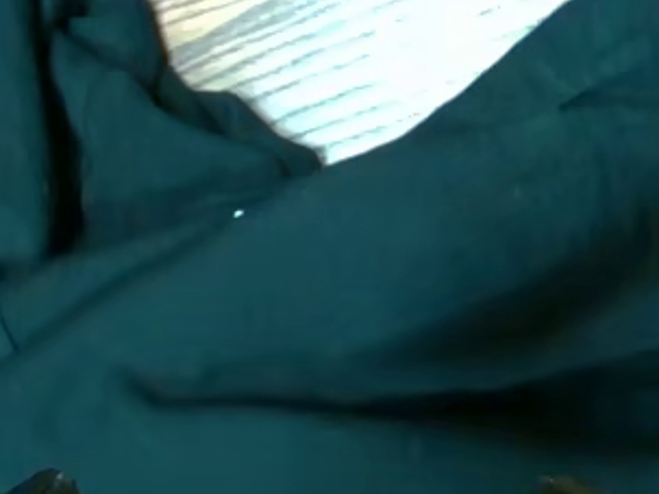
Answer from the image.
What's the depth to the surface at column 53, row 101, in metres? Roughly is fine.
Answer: 0.29 m
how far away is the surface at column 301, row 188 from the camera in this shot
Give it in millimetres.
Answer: 275 mm
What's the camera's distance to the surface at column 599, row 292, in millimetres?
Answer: 258 mm
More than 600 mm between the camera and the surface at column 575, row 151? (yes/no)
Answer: no
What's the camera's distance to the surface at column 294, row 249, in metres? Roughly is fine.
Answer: 0.27 m
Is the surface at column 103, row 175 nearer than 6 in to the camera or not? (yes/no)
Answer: no
